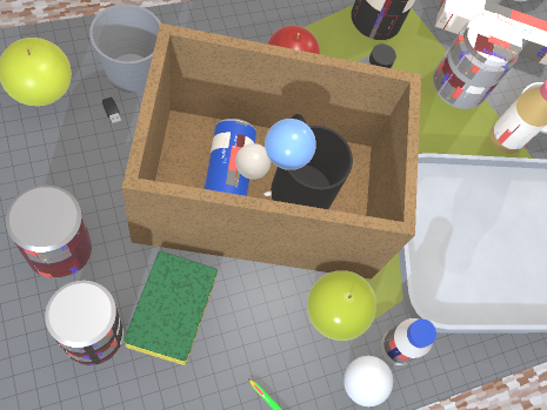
| nearer the camera, the point at (341, 165) or the box at (531, 28) | point at (341, 165) |
| the ball at (289, 143) vs the point at (213, 25) nearer | ball at (289, 143) |
| the point at (411, 40) distance to camera (inches) | 39.3 |
| nearest pick (the point at (132, 162), the point at (420, 277)) | point at (132, 162) |
| the bottle at (527, 115) camera depth (inches) | 33.9 |
